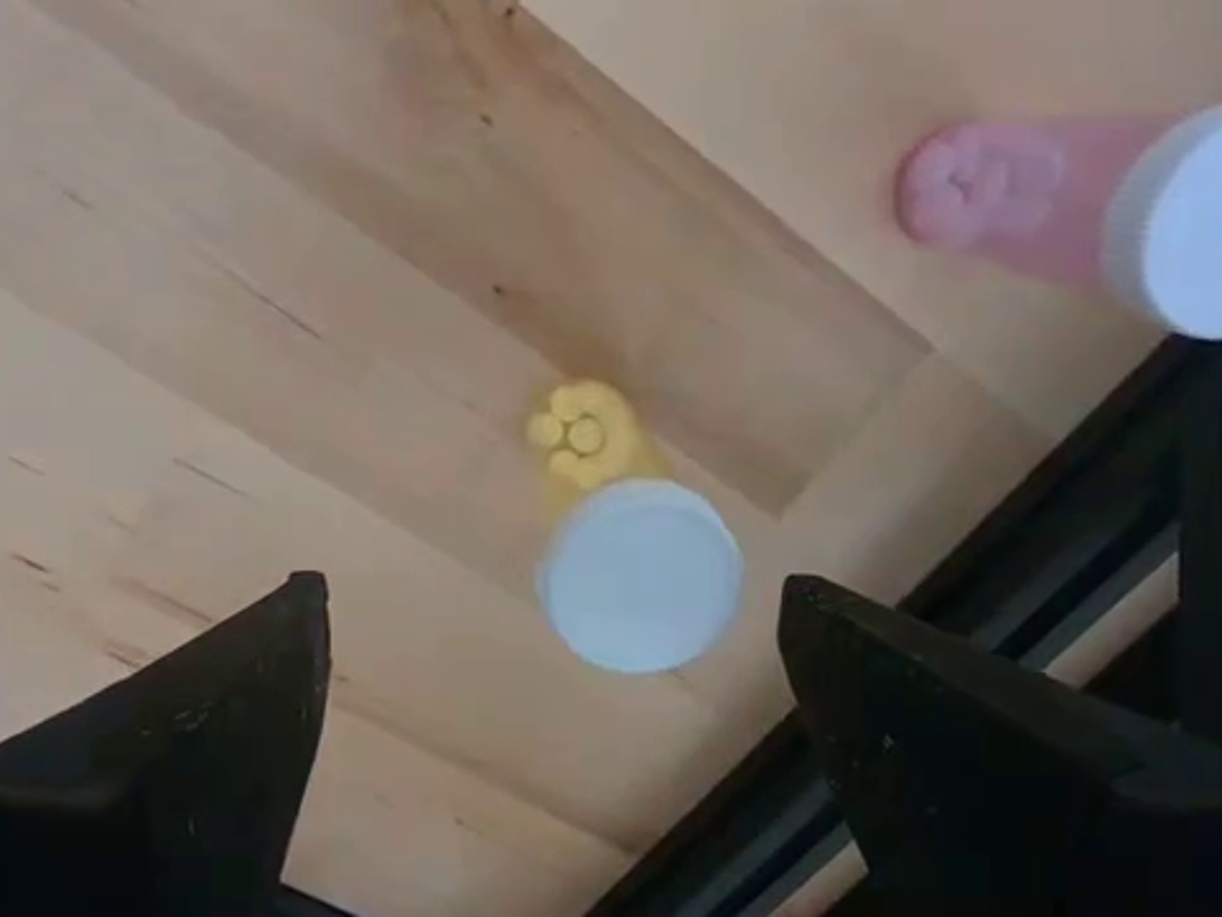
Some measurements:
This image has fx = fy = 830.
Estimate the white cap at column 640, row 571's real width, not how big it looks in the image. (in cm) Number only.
2.5
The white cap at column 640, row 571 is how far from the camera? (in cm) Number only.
10.3
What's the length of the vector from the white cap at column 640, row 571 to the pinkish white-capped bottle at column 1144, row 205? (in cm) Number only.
6.9
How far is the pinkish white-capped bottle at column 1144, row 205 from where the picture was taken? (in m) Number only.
0.091
